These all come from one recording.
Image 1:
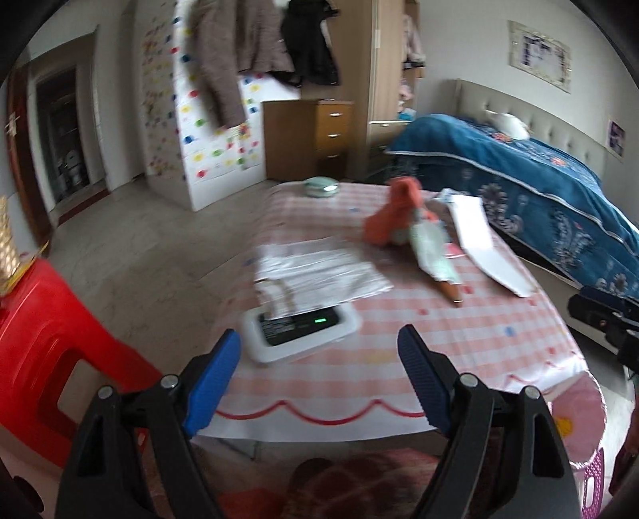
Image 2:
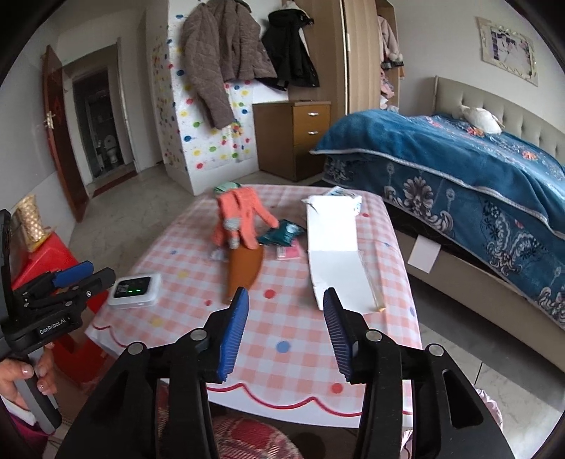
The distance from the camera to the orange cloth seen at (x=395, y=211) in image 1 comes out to 278 mm.
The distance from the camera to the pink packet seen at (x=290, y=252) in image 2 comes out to 334 mm.
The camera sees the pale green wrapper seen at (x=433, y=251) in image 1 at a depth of 243 mm.
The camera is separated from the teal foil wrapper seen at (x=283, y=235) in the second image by 337 mm.
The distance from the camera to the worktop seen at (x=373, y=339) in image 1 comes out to 212 mm.
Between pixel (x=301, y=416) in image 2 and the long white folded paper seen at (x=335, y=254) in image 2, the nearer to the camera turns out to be pixel (x=301, y=416) in image 2.
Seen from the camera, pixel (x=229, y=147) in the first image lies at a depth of 1316 mm.
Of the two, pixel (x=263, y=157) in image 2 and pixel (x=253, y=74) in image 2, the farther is pixel (x=263, y=157) in image 2.
